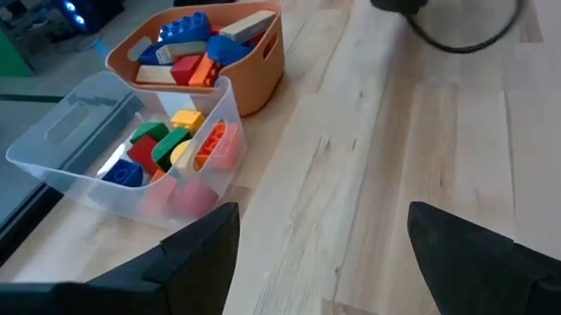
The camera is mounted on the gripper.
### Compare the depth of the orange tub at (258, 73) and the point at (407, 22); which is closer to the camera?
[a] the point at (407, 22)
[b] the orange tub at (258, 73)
[b] the orange tub at (258, 73)

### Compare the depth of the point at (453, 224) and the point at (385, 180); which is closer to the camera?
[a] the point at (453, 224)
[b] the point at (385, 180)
[a] the point at (453, 224)

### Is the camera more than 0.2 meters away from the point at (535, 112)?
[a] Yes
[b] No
[a] Yes

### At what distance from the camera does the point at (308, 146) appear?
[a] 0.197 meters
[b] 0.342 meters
[b] 0.342 meters

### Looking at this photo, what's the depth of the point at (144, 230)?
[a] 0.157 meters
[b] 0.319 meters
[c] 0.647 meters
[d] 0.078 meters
[b] 0.319 meters

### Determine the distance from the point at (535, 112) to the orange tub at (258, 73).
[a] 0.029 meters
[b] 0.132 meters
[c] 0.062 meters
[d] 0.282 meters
[d] 0.282 meters

